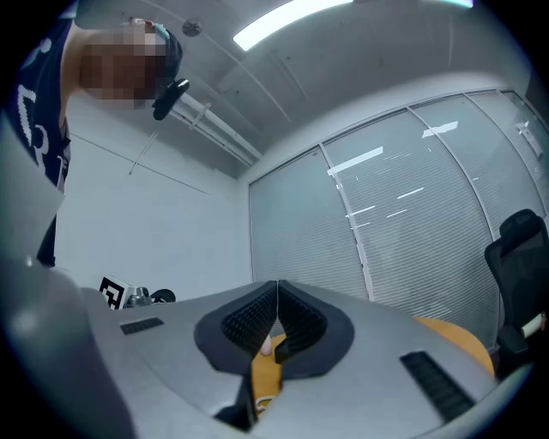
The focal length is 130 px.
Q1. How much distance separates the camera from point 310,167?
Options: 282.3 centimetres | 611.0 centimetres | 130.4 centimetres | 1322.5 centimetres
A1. 130.4 centimetres

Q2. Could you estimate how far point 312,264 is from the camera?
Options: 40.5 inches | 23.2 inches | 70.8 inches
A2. 40.5 inches

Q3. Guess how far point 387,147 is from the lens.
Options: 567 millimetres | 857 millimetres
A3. 857 millimetres

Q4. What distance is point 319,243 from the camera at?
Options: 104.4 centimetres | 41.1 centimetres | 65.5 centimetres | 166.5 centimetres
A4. 104.4 centimetres

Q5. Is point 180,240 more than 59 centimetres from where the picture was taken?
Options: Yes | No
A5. Yes

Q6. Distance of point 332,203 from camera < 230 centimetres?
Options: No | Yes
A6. Yes

